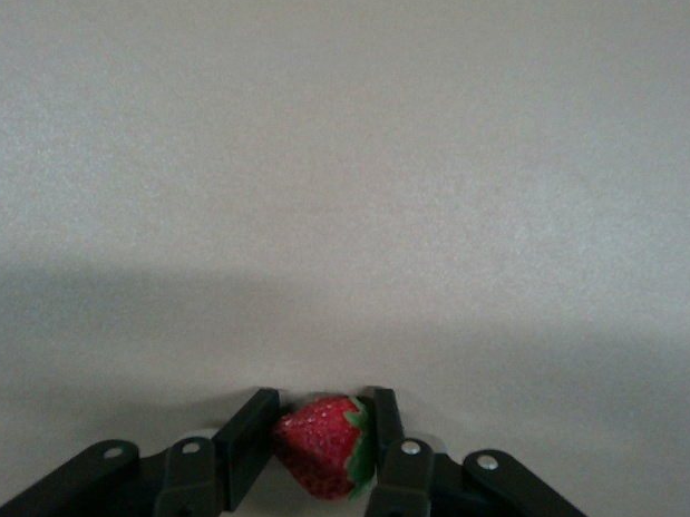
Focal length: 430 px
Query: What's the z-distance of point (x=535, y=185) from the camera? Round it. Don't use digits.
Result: Sixteen centimetres
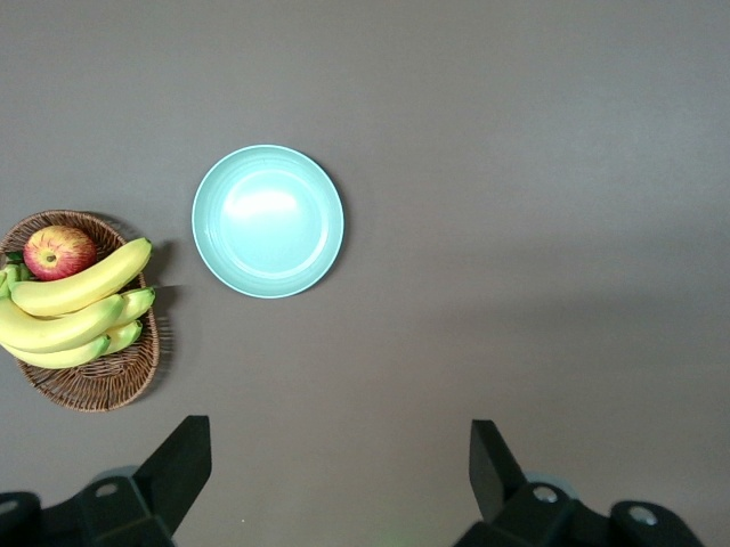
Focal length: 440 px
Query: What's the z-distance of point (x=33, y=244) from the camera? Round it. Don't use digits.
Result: Fifty-three centimetres
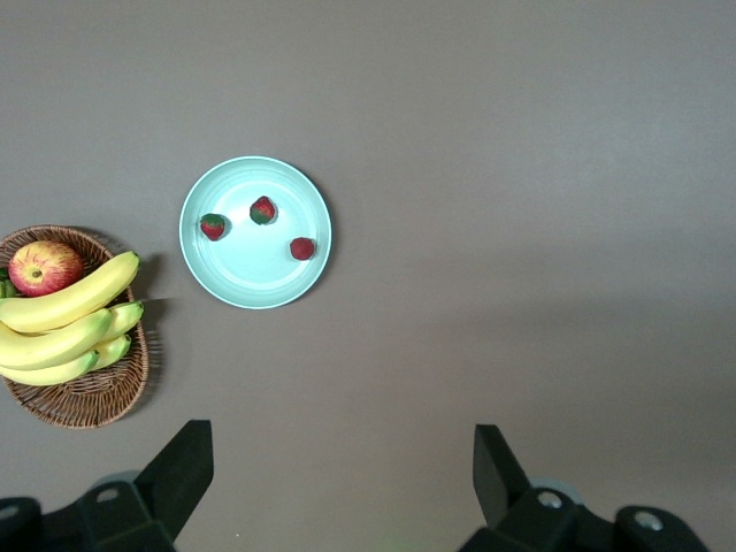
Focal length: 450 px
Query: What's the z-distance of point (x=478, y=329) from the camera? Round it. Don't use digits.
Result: Sixty-two centimetres
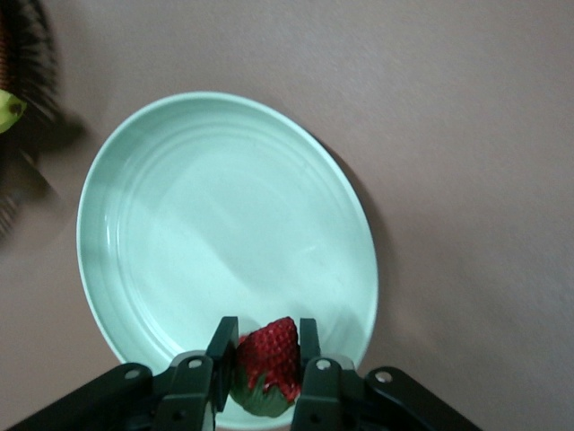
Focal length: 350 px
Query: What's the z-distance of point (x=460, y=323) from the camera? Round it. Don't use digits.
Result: Eighteen centimetres
